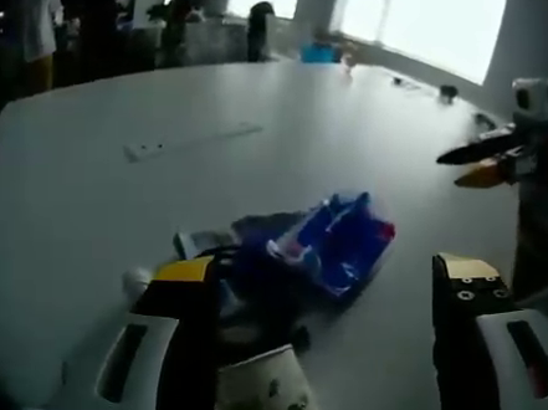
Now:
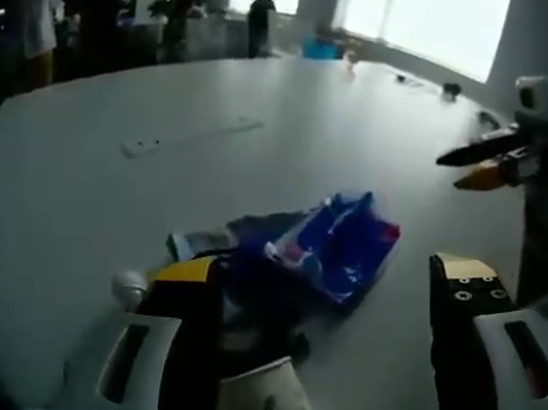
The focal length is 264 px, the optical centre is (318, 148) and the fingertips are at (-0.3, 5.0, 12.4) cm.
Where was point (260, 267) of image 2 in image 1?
[263, 264]
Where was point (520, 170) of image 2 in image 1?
[517, 168]
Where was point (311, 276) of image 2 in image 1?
[311, 272]
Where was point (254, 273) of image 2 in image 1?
[257, 269]
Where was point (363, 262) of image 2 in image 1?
[360, 259]
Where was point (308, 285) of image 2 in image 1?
[308, 280]
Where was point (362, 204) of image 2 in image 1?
[358, 204]
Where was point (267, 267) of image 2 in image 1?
[270, 264]
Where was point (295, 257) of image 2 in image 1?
[295, 254]
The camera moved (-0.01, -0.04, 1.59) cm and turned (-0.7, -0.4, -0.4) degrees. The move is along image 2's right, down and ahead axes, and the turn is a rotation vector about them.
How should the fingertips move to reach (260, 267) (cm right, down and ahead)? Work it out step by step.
Match in image 1: (263, 264)
Lens distortion: too large to triangulate
Depth ≈ 23.8 cm
Right of the camera ≈ -5.8 cm
Down from the camera ≈ 11.8 cm
From the fingertips = (right, down, depth) - fingertips = (-5.8, 11.8, 23.8) - (-0.3, 5.0, 12.4) = (-5.5, 6.8, 11.4) cm
Between the fingers? no
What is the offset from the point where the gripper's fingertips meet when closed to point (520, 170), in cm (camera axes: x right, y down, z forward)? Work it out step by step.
Match in image 1: (517, 168)
Lens distortion: too large to triangulate
Depth ≈ 21.6 cm
Right of the camera ≈ 20.9 cm
Down from the camera ≈ 2.3 cm
From the fingertips = (right, down, depth) - fingertips = (20.9, 2.3, 21.6) - (-0.3, 5.0, 12.4) = (21.2, -2.7, 9.2) cm
Between the fingers? no
